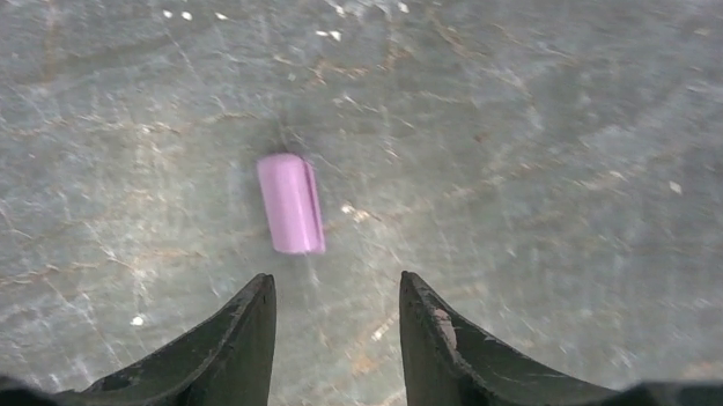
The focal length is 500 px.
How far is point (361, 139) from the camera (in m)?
0.22
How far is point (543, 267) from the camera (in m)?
0.25
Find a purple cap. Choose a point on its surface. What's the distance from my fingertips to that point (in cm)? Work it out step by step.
Where the fingertips would meet: pixel (336, 286), depth ~ 14.9 cm
Purple cap: pixel (286, 175), depth ~ 19.9 cm
Ahead = object depth - fingertip depth = 19.9 - 14.9 = 5.0 cm
Right of the fingertips ~ -2.1 cm
Down from the fingertips ~ -3.8 cm
Distance = sqrt(ahead**2 + right**2 + down**2) = sqrt(5.0**2 + (-2.1)**2 + (-3.8)**2) = 6.6 cm
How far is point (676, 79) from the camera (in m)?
0.24
